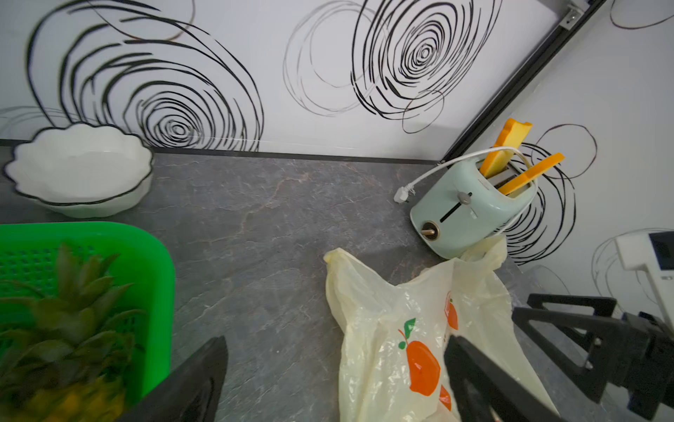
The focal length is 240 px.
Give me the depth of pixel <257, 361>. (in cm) 29.3
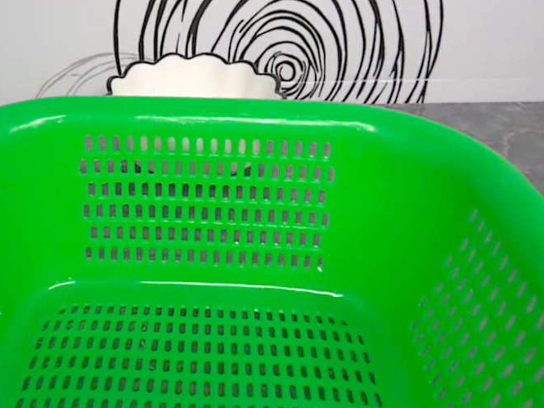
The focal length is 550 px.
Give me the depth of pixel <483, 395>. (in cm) 22.7
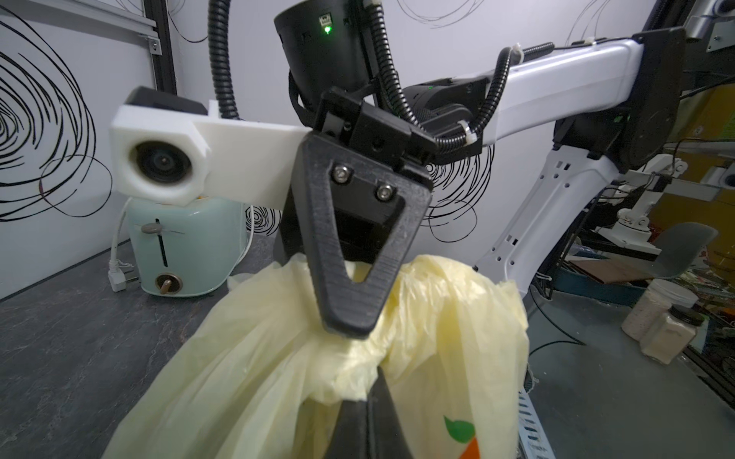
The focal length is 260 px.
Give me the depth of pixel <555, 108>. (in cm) 24.8
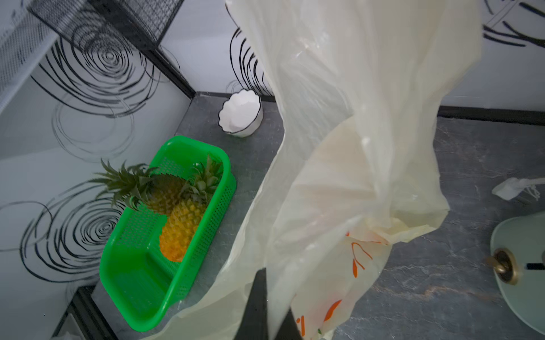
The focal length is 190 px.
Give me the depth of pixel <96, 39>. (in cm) 52.5
